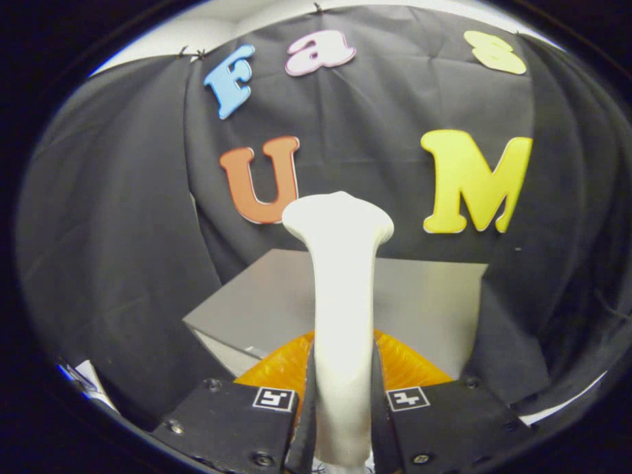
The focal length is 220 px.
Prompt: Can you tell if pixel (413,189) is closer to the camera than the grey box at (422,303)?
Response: No

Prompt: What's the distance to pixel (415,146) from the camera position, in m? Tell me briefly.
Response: The distance from the camera to pixel (415,146) is 0.441 m.

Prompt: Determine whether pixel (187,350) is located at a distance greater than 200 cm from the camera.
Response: No

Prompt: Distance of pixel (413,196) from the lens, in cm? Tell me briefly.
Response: Looking through the camera, pixel (413,196) is about 49.1 cm away.

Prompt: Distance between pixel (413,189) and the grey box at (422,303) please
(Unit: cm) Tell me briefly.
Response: The distance of pixel (413,189) from the grey box at (422,303) is about 32.8 cm.

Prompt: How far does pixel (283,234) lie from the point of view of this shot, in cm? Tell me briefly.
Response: In this image, the depth of pixel (283,234) is roughly 64.8 cm.

